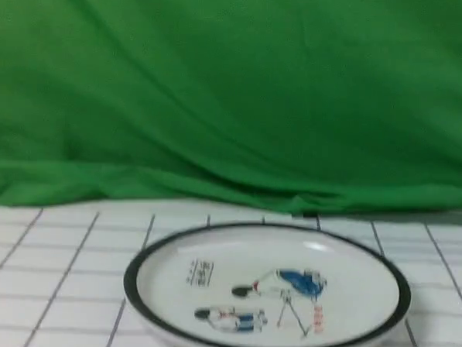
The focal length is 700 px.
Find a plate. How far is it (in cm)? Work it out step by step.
Pixel: (274, 296)
Endpoints: (125, 288), (409, 303)
Size in the image = sqrt((409 - 125)**2 + (303 - 288)**2) = 284 px
Real size ~ 18.2 cm
Distance = focal length * real size / size in the image = 700 * 18.2 / 284 = 44.9 cm
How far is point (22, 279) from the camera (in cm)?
49.0
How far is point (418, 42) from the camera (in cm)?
61.2
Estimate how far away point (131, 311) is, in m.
0.459
